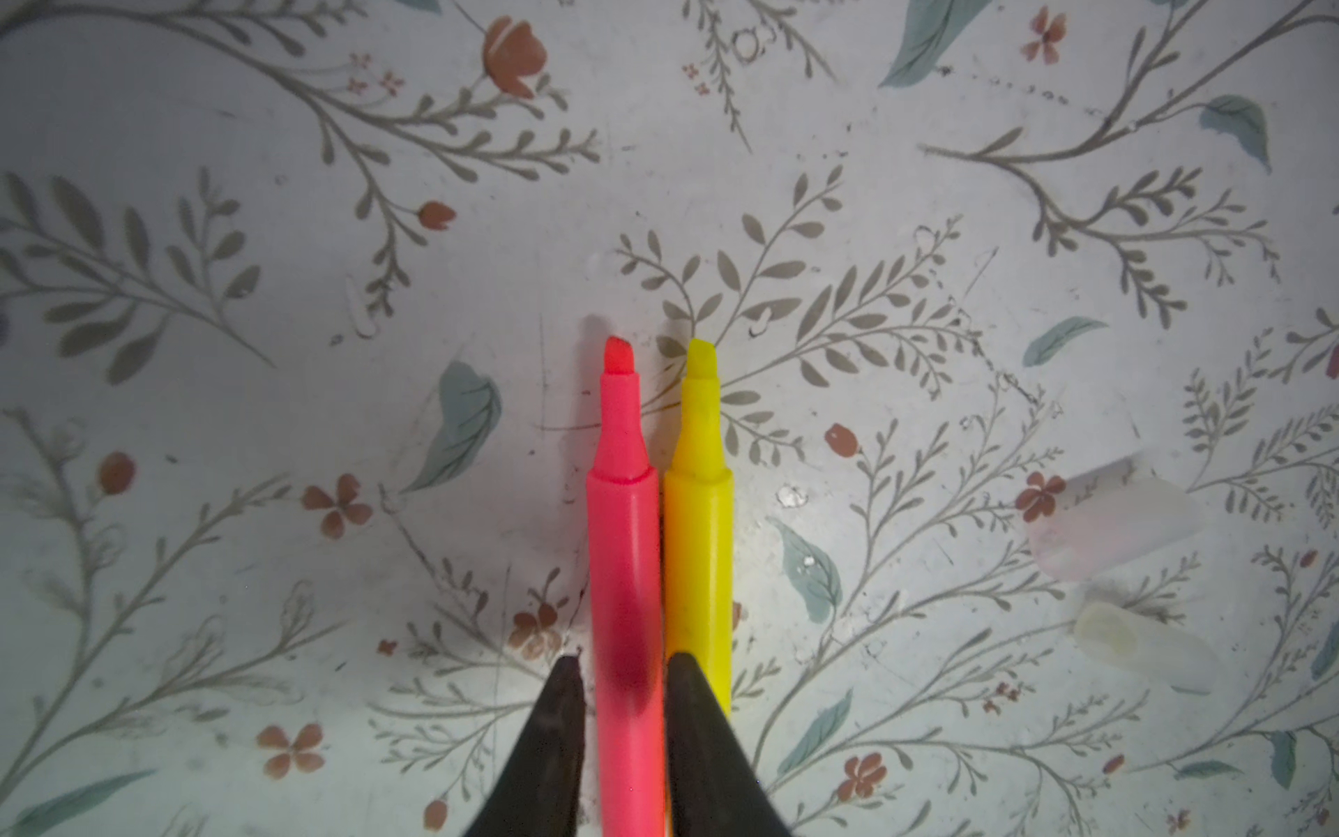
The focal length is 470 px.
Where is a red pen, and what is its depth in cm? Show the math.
Location: (621, 480)
Opposite edges: (591, 588), (661, 586)
Apparent span = √((661 − 591)² + (588 − 586)²) = 70 px
Physical span ≈ 1.5 cm
Depth = focal length × physical span ÷ apparent span = 470 × 1.5 ÷ 70 = 10.1 cm
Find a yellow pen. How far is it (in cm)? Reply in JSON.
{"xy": [699, 480], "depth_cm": 9.7}
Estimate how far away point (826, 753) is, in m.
0.130
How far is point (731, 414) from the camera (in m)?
0.107
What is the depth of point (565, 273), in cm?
9.5
